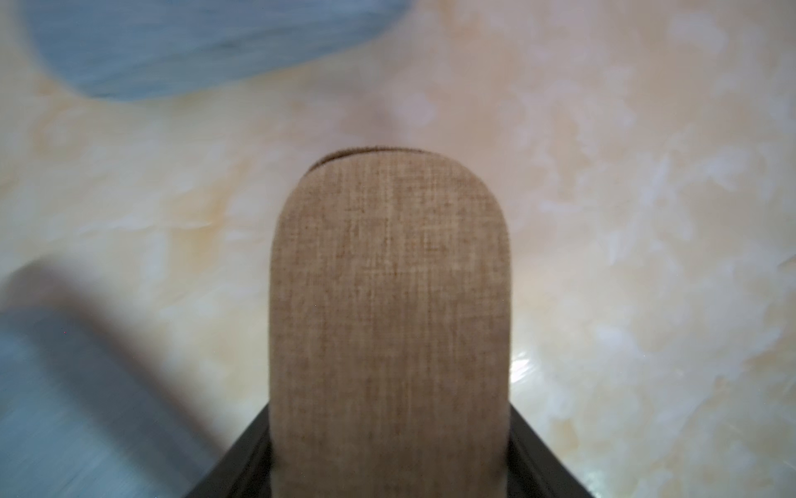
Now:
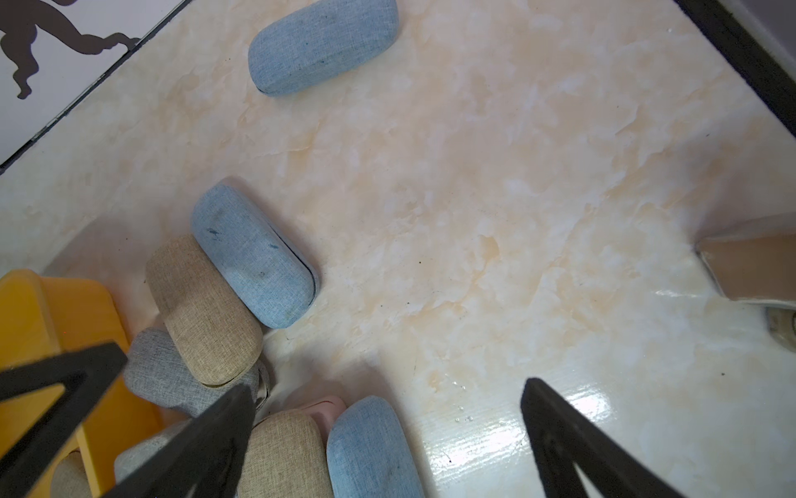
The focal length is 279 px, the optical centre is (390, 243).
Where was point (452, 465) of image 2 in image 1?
out of view
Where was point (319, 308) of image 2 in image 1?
out of view
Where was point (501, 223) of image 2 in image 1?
[587, 403]
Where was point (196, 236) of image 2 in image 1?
out of view
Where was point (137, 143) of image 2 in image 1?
out of view
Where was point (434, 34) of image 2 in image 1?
[483, 8]
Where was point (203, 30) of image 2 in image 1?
out of view
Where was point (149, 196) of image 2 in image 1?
out of view
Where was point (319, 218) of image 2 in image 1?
[251, 373]
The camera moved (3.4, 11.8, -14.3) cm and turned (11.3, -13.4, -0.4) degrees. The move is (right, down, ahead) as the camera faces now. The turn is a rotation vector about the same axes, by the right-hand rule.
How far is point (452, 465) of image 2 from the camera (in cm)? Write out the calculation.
Match in image 1: out of view, so can't triangulate
Depth by eye ~ 22.6 cm
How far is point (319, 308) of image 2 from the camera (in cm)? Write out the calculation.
Match in image 1: out of view, so can't triangulate
Depth by eye ~ 27.6 cm
